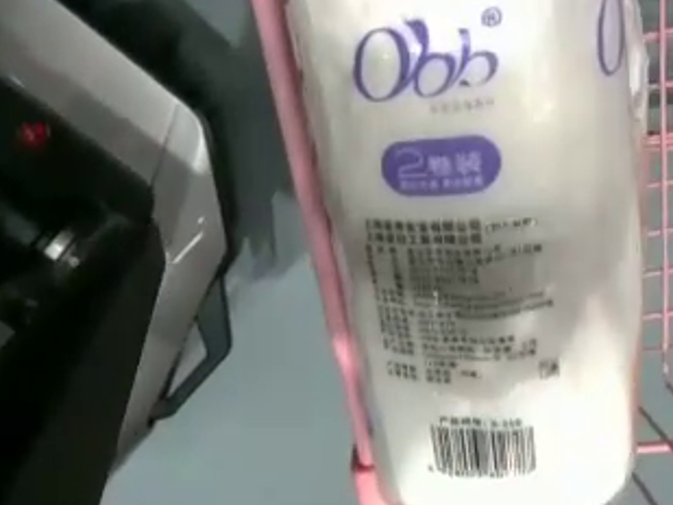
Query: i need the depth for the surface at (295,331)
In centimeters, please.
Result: About 96.7cm from the camera.
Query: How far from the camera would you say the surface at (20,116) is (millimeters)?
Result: Roughly 720mm from the viewpoint.
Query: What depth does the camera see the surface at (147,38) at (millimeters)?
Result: 885mm or so.
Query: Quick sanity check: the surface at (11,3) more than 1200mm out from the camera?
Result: no
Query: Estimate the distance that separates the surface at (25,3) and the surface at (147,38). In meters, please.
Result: Just about 0.223m.
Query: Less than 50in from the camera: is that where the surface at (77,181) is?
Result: yes
